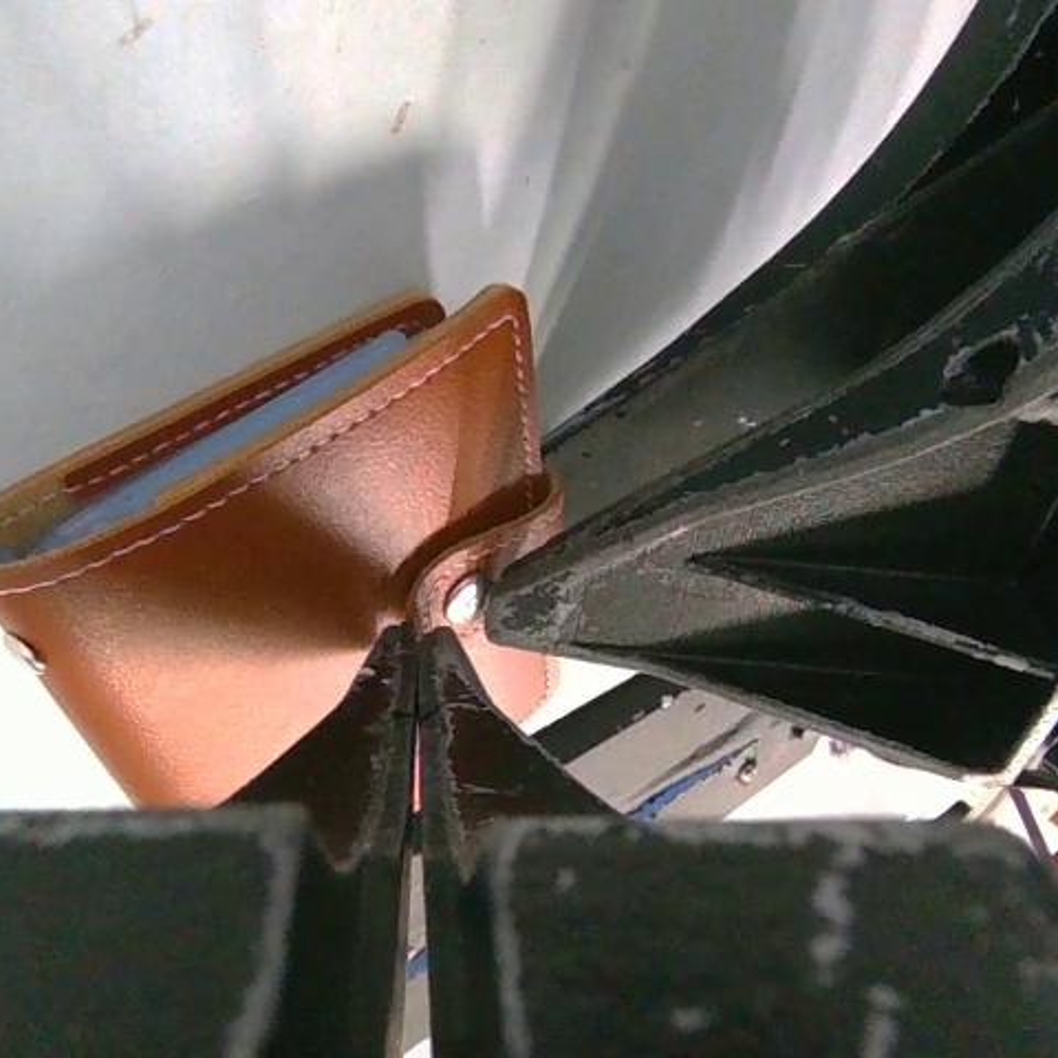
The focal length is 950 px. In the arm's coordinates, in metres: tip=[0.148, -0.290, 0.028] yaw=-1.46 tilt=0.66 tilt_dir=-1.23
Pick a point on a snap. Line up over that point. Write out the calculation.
Snap: at (466, 600)
Going straight down, the gripper lands at: (340, 572)
Gap right in the image ~ 0.009 m
Gap up in the image ~ 0.007 m (as if seen from straight overhead; perspective puts the point's pixel below the landing spot)
Image right, in the arm's axes = (cos(yaw), sin(yaw)) = (cos(-1.46), sin(-1.46)) = (0.111, -0.994)
Image up, in the arm's axes = (-sin(yaw), cos(yaw)) = (0.994, 0.111)
Move = gap right * image right + gap up * image up = 0.009 * (0.111, -0.994) + 0.007 * (0.994, 0.111) = (0.008, -0.008) m
Target = tip + move = (0.148, -0.290) + (0.008, -0.008) = (0.156, -0.298) m
Length of the move = sqrt(0.008**2 + (-0.008)**2) = 0.011 m
Already lined up (within 0.02 m)? 0.011 < 0.02, so yes
